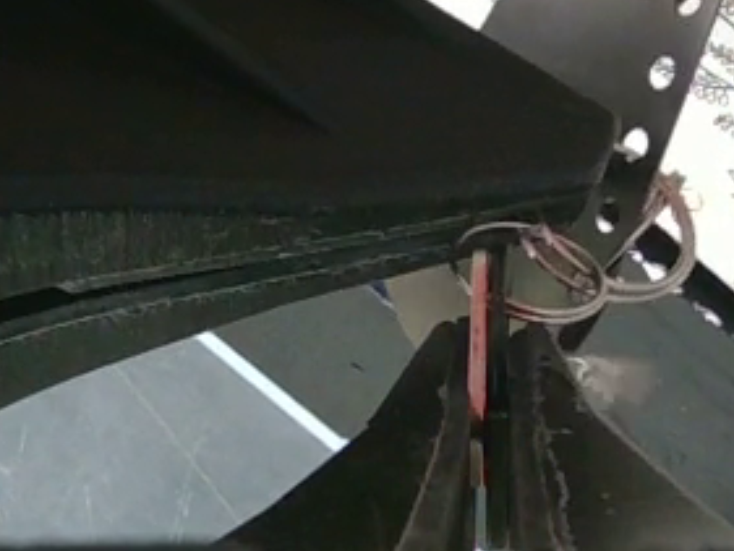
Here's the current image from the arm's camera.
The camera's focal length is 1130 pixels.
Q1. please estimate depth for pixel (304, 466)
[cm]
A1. About 35.0cm

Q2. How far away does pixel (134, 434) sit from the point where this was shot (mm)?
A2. About 384mm

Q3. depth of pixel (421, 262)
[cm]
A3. About 13.7cm

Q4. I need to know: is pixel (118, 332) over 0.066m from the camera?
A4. Yes

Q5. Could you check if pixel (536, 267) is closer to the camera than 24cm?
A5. Yes

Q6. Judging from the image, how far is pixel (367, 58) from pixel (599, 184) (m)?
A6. About 0.034m

